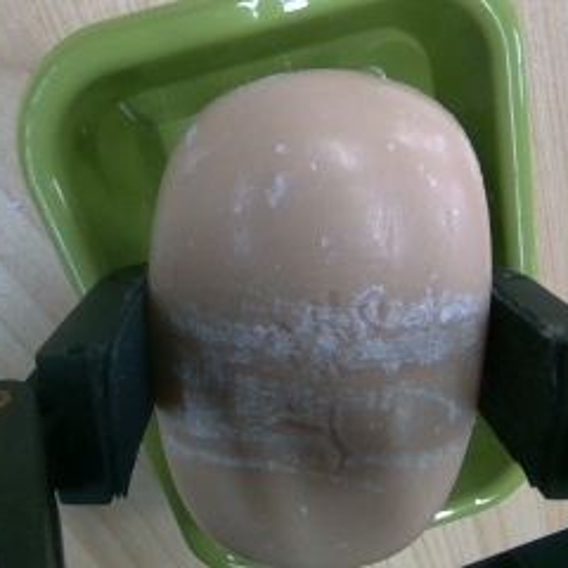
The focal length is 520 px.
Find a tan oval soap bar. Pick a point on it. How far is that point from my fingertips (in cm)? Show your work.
Where the fingertips would meet: pixel (321, 313), depth: about 11.2 cm
Tan oval soap bar: pixel (320, 254), depth: about 7.1 cm
Ahead = object depth - fingertip depth = 7.1 - 11.2 = -4.1 cm
Right of the fingertips: about -0.3 cm
Down from the fingertips: about -1.1 cm
Total distance = sqrt(ahead^2 + right^2 + down^2) = sqrt((-4.1)^2 + (-0.3)^2 + (-1.1)^2) = 4.3 cm
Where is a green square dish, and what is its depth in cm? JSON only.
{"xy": [136, 72], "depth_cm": 9.1}
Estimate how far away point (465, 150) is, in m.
0.077
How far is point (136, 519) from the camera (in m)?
0.164
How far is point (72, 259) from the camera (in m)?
0.094
